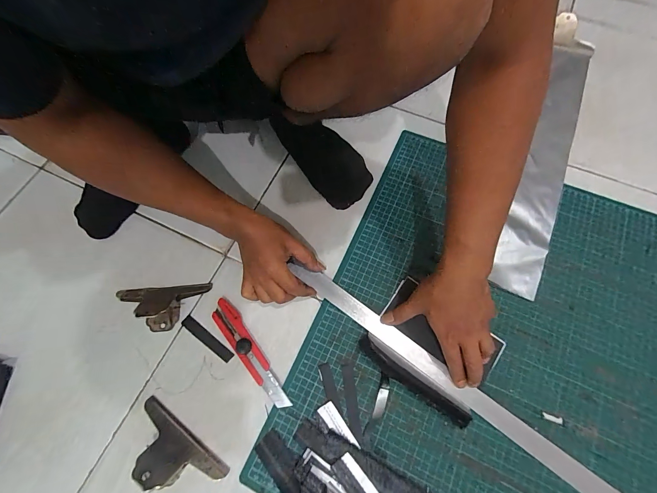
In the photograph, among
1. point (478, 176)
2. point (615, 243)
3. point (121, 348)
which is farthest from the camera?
point (615, 243)

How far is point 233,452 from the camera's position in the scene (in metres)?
0.38

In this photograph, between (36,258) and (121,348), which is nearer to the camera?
(121,348)

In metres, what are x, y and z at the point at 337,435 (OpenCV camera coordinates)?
(0.012, 0.243, 0.386)

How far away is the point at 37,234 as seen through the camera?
51.5cm

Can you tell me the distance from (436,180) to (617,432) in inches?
16.63

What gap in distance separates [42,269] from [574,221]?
882mm

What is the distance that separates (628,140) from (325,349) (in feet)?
2.16

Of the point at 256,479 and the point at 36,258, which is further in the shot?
the point at 36,258

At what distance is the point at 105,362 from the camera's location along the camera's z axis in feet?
1.38

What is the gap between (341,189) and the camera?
51.4 centimetres

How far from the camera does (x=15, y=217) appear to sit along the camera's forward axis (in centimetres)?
52.4

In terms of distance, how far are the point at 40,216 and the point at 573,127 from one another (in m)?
0.98

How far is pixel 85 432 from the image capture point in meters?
0.39

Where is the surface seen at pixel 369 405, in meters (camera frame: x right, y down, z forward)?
(0.055, 0.212, 0.400)

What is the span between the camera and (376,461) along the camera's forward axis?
0.38 meters

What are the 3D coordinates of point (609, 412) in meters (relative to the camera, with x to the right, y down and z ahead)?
(0.371, 0.219, 0.395)

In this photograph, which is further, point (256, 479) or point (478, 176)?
point (256, 479)

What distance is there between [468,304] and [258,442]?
1.041 feet

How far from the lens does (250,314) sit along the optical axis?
1.472 ft

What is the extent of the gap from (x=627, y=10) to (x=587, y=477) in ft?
3.20

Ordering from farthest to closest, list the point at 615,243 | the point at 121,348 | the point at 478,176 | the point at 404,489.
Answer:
the point at 615,243 → the point at 121,348 → the point at 404,489 → the point at 478,176

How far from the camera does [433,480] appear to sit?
0.37m
